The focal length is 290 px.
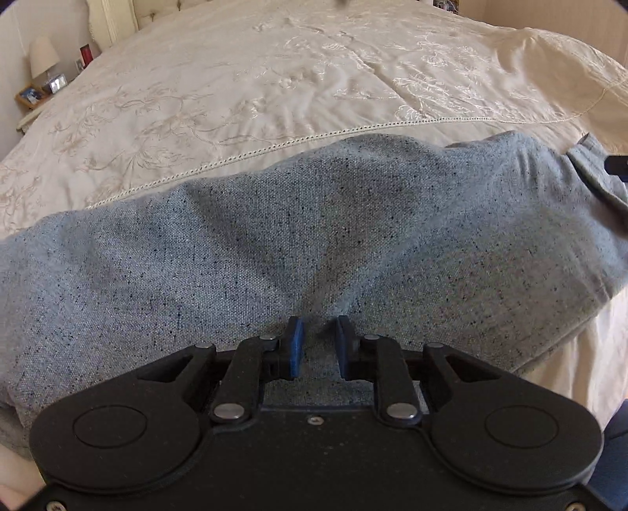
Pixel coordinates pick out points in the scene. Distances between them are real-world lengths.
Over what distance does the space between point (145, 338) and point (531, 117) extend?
0.522 m

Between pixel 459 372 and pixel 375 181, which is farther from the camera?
pixel 375 181

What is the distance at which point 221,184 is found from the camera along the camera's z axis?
0.160 m

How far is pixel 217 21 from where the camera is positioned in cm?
84.8

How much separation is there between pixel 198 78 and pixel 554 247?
498mm

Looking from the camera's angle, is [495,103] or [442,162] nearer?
[442,162]

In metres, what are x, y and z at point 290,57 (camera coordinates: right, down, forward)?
(-0.046, -0.332, 0.405)

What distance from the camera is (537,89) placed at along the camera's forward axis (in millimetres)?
402

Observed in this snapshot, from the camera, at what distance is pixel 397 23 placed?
0.659 m

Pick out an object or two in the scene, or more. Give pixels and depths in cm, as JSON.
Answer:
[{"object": "cream embroidered bedspread", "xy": [274, 86], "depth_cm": 33.2}]

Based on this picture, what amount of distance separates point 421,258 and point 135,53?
46.89 inches

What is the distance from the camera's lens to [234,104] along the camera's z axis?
0.306m

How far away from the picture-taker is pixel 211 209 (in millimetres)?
158

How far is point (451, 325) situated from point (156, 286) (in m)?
0.157

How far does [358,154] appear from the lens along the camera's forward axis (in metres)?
0.160

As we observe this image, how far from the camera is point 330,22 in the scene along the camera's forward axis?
0.665 m

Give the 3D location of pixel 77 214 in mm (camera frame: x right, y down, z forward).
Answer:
(-187, -33, 169)

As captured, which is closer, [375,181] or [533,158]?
[375,181]
